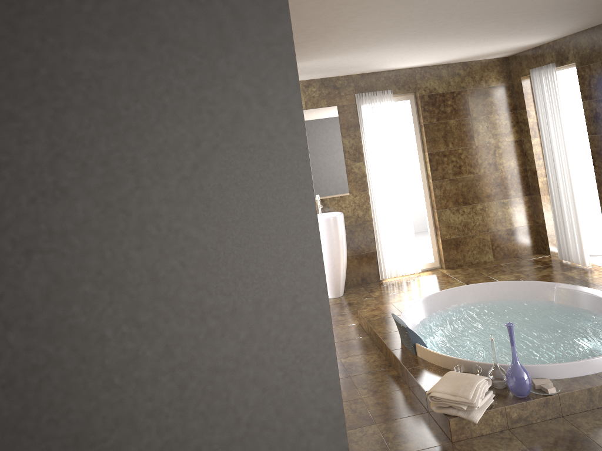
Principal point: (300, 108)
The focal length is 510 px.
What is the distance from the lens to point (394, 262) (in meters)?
6.02

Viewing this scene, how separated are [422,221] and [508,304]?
432 cm

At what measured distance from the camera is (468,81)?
642 centimetres

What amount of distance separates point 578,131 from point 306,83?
3314 millimetres

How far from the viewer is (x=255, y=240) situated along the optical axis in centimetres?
213

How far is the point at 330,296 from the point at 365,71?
8.57ft

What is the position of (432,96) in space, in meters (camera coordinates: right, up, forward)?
(1.64, 0.15, 6.34)

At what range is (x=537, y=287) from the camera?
4601 mm

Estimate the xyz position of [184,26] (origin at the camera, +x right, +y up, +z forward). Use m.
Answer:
(-0.50, 0.35, 2.17)

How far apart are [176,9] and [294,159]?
32.3 inches

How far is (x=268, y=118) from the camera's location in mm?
2186

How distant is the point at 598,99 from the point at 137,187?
471cm

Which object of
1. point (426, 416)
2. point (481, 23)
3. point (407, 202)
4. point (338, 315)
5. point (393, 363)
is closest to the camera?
point (426, 416)

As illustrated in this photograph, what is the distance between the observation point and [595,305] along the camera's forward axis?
411cm

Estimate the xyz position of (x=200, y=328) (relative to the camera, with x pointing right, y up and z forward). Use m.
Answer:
(-0.41, -0.90, 2.07)

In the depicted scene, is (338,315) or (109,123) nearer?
(109,123)

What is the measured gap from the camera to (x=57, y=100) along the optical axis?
2.07 meters

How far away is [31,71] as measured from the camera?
2066 millimetres

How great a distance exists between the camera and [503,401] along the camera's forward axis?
2903 millimetres

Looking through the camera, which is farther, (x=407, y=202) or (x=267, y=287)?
(x=407, y=202)

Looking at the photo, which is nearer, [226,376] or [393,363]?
[226,376]

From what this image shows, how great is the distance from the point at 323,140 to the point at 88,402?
14.1 ft

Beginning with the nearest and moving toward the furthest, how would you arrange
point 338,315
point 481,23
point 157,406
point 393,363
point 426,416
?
1. point 157,406
2. point 426,416
3. point 393,363
4. point 481,23
5. point 338,315
